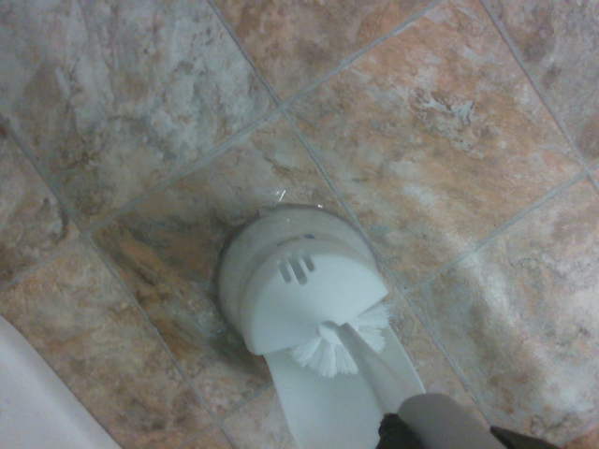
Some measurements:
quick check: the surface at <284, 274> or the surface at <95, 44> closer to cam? Between the surface at <95, 44> and the surface at <284, 274>, the nearer to the camera turns out to be the surface at <284, 274>.
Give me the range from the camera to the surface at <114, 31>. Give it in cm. The distance between the lens and the surface at <114, 31> is 47.3 centimetres.
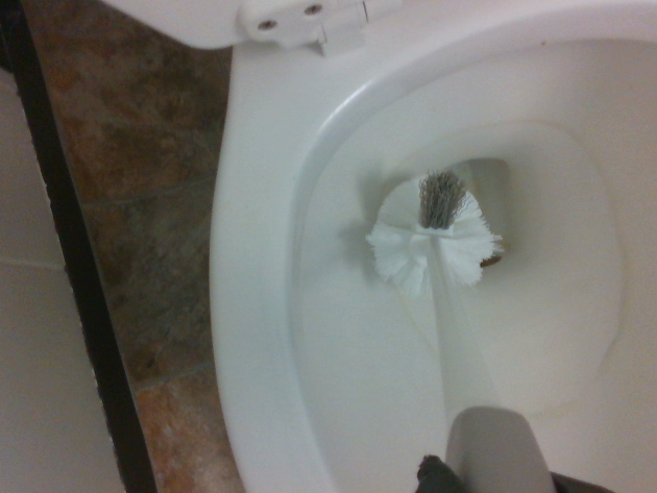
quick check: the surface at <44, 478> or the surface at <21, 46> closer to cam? Between the surface at <21, 46> and the surface at <44, 478>, the nearer to the camera turns out to be the surface at <44, 478>.
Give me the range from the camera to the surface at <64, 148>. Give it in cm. The distance between the lens and the surface at <64, 148> is 69.3 centimetres.
